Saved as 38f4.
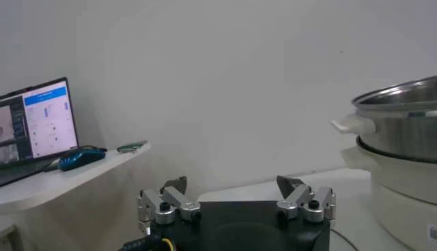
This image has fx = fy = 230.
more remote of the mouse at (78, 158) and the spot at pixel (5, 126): the spot at pixel (5, 126)
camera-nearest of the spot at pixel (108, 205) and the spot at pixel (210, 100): the spot at pixel (210, 100)
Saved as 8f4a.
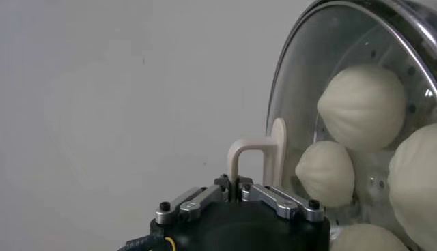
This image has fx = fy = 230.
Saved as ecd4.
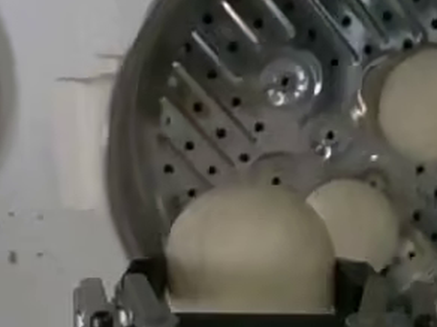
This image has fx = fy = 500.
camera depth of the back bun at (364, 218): 33.9 cm
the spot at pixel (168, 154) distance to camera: 35.7 cm
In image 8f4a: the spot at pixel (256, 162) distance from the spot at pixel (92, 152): 37.7 cm
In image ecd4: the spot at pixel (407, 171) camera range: 36.8 cm
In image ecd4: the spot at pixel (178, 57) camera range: 33.4 cm
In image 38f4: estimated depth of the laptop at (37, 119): 75.4 cm
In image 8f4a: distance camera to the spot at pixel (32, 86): 49.7 cm
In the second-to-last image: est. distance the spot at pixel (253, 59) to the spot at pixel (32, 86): 49.5 cm
